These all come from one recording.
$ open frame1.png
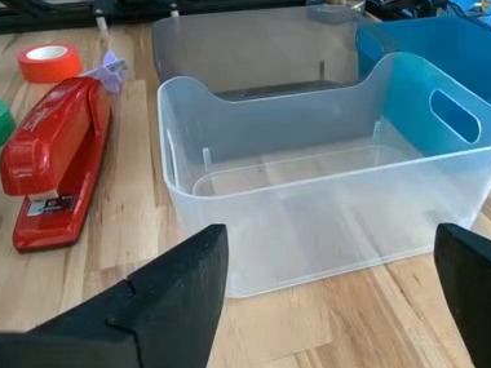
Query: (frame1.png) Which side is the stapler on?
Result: left
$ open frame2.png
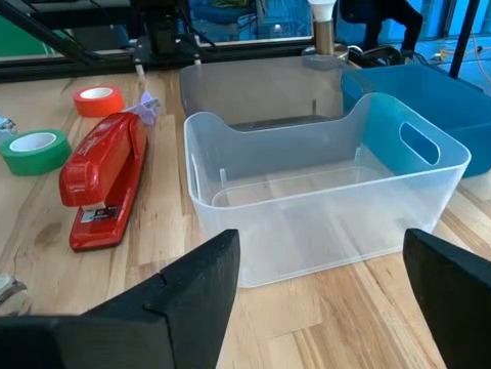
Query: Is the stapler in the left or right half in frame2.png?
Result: left
